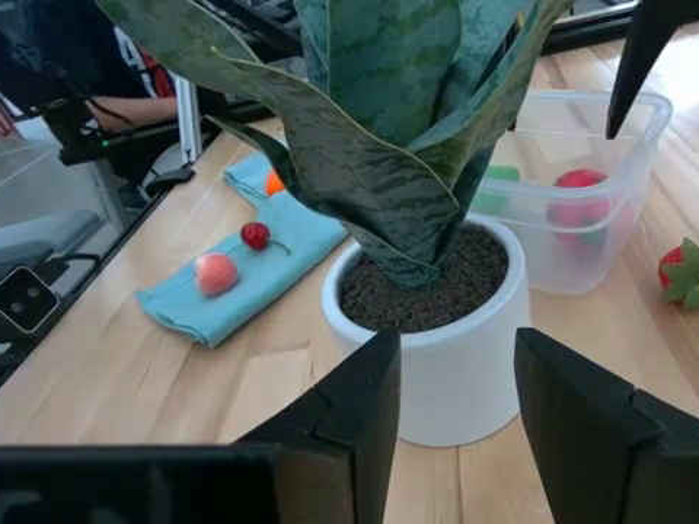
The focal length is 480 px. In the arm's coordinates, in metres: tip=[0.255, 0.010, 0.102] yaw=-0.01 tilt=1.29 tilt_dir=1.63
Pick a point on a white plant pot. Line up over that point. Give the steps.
White plant pot: at (457, 357)
Going straight down, the gripper lands: below the picture
Gap right in the picture ~ -0.010 m
Gap up in the picture ~ 0.052 m
Picture right, in the arm's axes = (cos(yaw), sin(yaw)) = (cos(-0.01), sin(-0.01)) = (1.000, -0.010)
Picture up, in the arm's axes = (-sin(yaw), cos(yaw)) = (0.010, 1.000)
Move = gap right * picture right + gap up * picture up = -0.010 * (1.000, -0.010) + 0.052 * (0.010, 1.000) = (-0.009, 0.052) m
Target = tip + move = (0.255, 0.010) + (-0.009, 0.052) = (0.246, 0.062) m
Distance to move = sqrt((-0.009)**2 + 0.052**2) = 0.053 m
Lined up before moving (within 0.02 m)? 0.053 >= 0.02, so no
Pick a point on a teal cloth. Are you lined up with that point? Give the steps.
Teal cloth: at (198, 315)
Going straight down, the gripper lands: below the picture
Gap right in the picture ~ -0.202 m
Gap up in the picture ~ 0.175 m
Picture right, in the arm's axes = (cos(yaw), sin(yaw)) = (cos(-0.01), sin(-0.01)) = (1.000, -0.010)
Picture up, in the arm's axes = (-sin(yaw), cos(yaw)) = (0.010, 1.000)
Move = gap right * picture right + gap up * picture up = -0.202 * (1.000, -0.010) + 0.175 * (0.010, 1.000) = (-0.200, 0.177) m
Target = tip + move = (0.255, 0.010) + (-0.200, 0.177) = (0.055, 0.187) m
Distance to move = sqrt((-0.200)**2 + 0.177**2) = 0.267 m
Lined up (within 0.02 m)? 0.267 >= 0.02, so no
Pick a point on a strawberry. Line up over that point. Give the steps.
Strawberry: at (696, 277)
Going straight down, the gripper lands: below the picture
Gap right in the picture ~ 0.115 m
Gap up in the picture ~ 0.120 m
Picture right, in the arm's axes = (cos(yaw), sin(yaw)) = (cos(-0.01), sin(-0.01)) = (1.000, -0.010)
Picture up, in the arm's axes = (-sin(yaw), cos(yaw)) = (0.010, 1.000)
Move = gap right * picture right + gap up * picture up = 0.115 * (1.000, -0.010) + 0.120 * (0.010, 1.000) = (0.116, 0.119) m
Target = tip + move = (0.255, 0.010) + (0.116, 0.119) = (0.371, 0.129) m
Distance to move = sqrt(0.116**2 + 0.119**2) = 0.166 m
Lined up before moving (within 0.02 m)? 0.166 >= 0.02, so no
